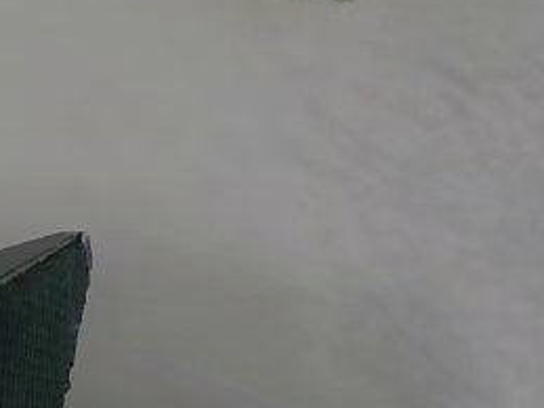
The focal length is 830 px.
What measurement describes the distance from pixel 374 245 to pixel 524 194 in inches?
1.75

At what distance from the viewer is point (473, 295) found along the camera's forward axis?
20.2 cm

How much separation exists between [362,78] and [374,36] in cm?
1.8

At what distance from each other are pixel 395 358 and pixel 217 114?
8.4cm

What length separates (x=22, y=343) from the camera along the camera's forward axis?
0.081m

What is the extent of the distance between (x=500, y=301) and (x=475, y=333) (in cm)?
1.1

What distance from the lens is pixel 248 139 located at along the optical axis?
0.226m

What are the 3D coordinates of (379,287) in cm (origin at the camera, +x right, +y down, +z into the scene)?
(2.6, 2.0, 20.2)

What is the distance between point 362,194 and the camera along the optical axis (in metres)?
0.218

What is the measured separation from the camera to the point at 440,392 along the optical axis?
0.186 m

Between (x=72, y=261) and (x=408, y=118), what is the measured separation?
15.0 cm

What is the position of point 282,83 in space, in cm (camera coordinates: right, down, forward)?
(0.3, -3.5, 23.7)

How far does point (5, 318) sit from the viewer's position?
0.077 metres

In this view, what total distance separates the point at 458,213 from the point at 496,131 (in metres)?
0.031

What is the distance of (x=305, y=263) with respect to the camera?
0.205m

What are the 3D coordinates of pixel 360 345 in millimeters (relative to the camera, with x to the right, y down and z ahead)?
(20, 33, 193)

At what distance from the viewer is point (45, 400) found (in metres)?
0.088

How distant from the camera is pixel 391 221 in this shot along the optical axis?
0.213 m
